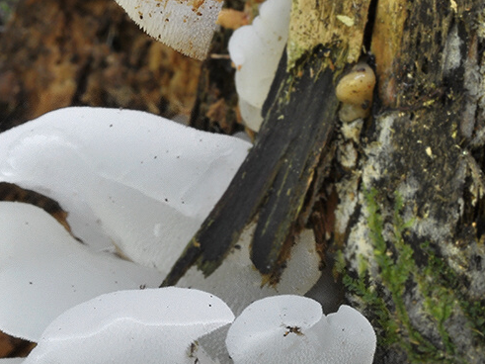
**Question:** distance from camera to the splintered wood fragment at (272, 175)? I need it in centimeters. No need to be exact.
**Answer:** The splintered wood fragment at (272, 175) sits about 16cm away.

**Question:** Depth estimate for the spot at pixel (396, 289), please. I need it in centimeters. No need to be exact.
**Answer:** That's 15cm.

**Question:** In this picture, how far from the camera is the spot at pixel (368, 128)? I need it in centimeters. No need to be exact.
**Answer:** The camera is 16cm from the spot at pixel (368, 128).

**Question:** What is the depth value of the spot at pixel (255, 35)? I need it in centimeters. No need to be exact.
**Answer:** It's about 17cm away.

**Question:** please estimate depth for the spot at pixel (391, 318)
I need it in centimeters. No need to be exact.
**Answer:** Around 15cm.

